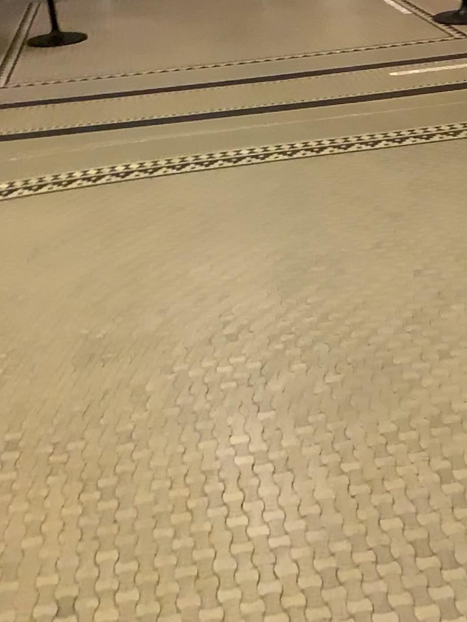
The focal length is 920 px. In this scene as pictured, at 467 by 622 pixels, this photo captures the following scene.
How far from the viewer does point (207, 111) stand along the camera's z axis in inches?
182

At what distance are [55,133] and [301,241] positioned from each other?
1821mm

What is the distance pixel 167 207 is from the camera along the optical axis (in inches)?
142

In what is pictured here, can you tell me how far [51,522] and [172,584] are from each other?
34 cm

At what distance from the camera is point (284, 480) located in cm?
211

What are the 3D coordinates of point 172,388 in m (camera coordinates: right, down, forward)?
(-0.16, 0.20, 2.47)

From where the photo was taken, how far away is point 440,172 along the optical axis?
3683mm

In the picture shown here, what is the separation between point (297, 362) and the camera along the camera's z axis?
2.53 m

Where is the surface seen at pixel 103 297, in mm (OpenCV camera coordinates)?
(-417, -43, 2961)

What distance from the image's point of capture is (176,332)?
273 cm

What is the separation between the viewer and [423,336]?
8.52 feet

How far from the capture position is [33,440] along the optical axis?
2313 mm

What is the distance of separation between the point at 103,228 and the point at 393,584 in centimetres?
200

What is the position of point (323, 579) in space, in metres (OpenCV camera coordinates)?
(0.18, 0.51, 1.84)

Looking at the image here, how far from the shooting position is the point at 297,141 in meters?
4.10
